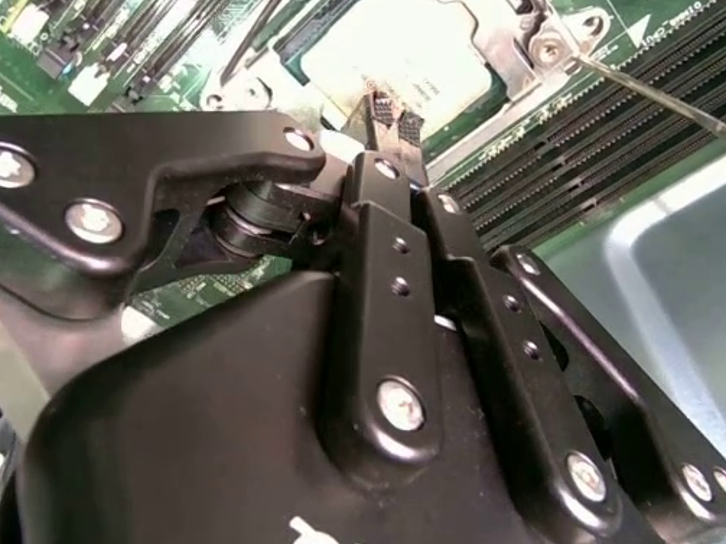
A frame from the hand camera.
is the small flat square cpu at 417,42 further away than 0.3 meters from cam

No

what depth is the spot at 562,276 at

0.199 meters

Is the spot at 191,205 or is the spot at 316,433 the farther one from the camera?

The spot at 191,205

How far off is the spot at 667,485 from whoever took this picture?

0.092 meters

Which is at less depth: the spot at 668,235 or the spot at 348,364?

The spot at 348,364

